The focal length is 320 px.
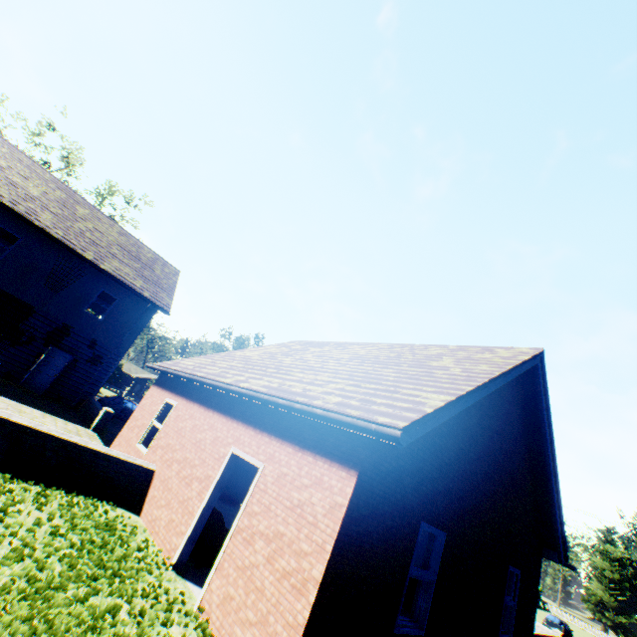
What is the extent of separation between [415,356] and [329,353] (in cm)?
317

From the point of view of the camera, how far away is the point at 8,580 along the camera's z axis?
140 inches

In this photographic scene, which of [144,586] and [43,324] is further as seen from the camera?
[43,324]

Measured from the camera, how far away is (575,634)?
43312 millimetres

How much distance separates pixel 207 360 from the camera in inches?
478

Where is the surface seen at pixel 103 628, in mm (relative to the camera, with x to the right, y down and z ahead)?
(-2385, 3432, 3525)

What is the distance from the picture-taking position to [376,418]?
14.9ft

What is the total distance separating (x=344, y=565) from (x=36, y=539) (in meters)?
4.30

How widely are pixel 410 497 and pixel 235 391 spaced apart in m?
4.05

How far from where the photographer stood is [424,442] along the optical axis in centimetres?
567

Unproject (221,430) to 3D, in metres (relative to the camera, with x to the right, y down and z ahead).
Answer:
(-2.22, 2.57, 7.30)

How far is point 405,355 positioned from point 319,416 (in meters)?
5.31

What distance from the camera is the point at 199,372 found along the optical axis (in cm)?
962

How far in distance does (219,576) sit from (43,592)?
2.25 metres

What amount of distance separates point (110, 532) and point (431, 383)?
253 inches

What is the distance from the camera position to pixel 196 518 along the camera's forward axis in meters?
6.08

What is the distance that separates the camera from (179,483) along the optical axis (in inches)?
281

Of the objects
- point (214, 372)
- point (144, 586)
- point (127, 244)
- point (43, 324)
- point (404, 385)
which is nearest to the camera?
point (144, 586)

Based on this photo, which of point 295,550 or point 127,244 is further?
point 127,244

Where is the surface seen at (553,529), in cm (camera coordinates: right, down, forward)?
(728, 651, 985)

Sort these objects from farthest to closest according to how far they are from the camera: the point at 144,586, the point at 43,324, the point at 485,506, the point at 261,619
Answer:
the point at 43,324 → the point at 485,506 → the point at 144,586 → the point at 261,619

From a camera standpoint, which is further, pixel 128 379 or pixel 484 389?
pixel 128 379

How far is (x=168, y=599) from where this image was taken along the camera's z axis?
4.66 metres
